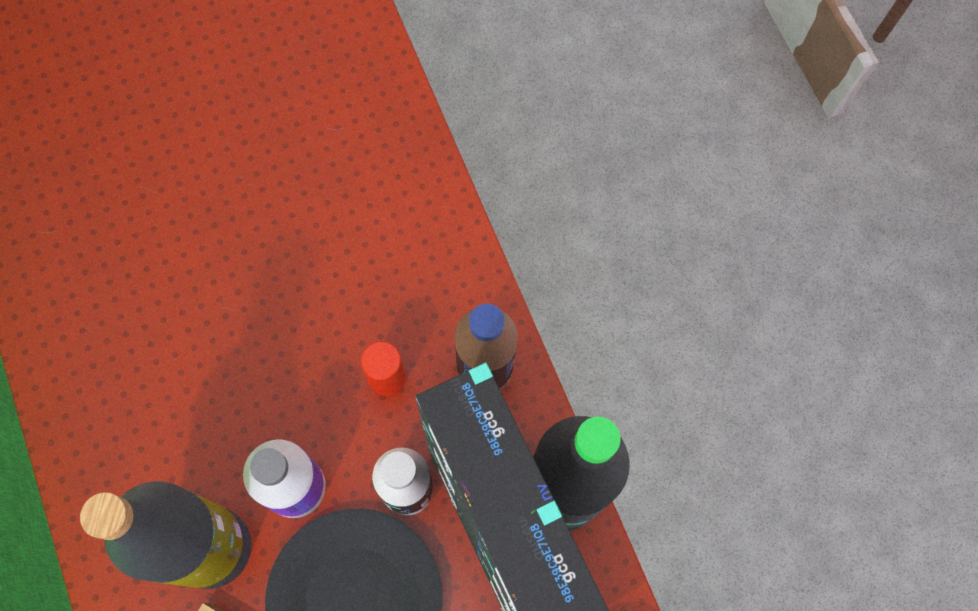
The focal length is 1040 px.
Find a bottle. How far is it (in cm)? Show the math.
Location: (284, 479)
Opposite edges: (260, 503), (308, 456)
Apparent size = sqrt((308 - 260)**2 + (503 - 456)**2) = 67 px
Actual size ~ 5.7 cm
Depth = focal length * actual size / apparent size = 1040 * 5.7 / 67 = 88.5 cm
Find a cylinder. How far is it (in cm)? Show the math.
Location: (383, 368)
Opposite edges: (365, 374), (401, 362)
Apparent size = sqrt((401 - 365)**2 + (374 - 362)**2) = 38 px
Actual size ~ 3.5 cm
Depth = focal length * actual size / apparent size = 1040 * 3.5 / 38 = 95.8 cm
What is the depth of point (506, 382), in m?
1.014
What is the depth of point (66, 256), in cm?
106.6
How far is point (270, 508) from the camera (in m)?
0.918
